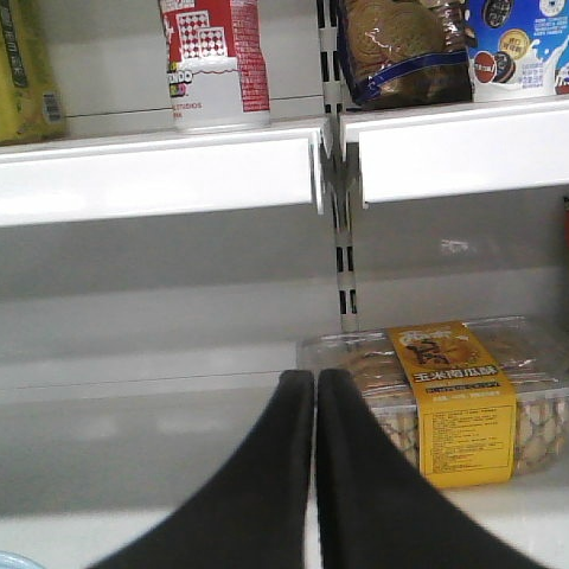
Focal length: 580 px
the snack box seen at (460,404) left/right of gripper:
right
forward gap from the jaw tips along the gripper's axis to the snack box seen at (460,404):
260mm
